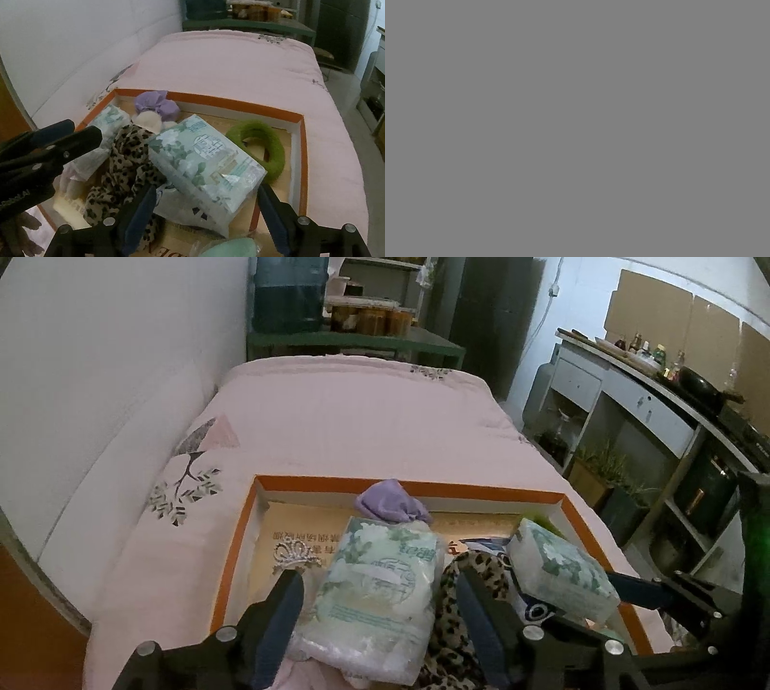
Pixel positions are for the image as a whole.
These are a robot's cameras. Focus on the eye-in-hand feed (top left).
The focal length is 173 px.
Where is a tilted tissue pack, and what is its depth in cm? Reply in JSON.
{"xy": [206, 162], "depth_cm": 10.9}
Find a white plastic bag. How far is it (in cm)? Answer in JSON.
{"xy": [183, 209], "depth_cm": 12.5}
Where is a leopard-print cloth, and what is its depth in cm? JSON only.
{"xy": [122, 162], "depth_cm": 13.5}
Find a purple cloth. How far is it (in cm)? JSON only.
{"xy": [155, 106], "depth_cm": 20.4}
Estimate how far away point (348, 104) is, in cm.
112.4
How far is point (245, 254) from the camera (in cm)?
9.6
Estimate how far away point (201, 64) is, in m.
0.367
